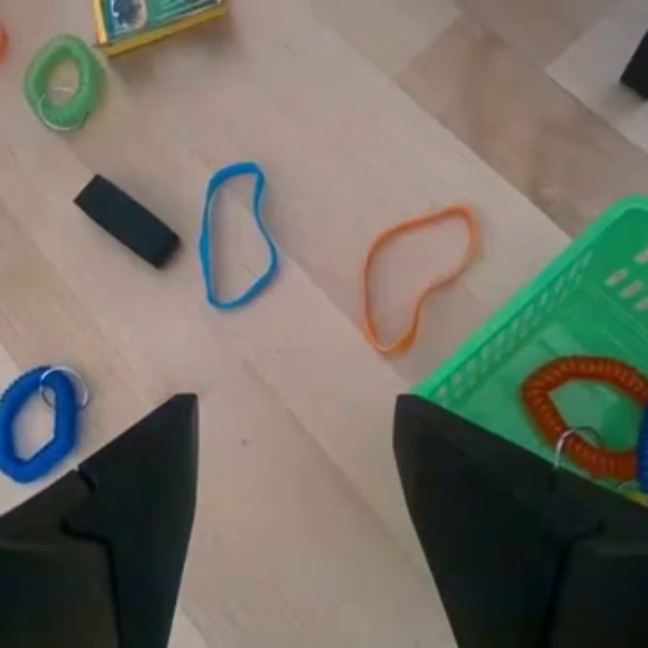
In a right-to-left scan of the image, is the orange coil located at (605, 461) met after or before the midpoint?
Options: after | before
before
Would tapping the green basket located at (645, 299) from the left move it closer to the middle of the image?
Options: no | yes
no
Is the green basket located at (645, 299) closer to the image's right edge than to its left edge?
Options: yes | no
yes
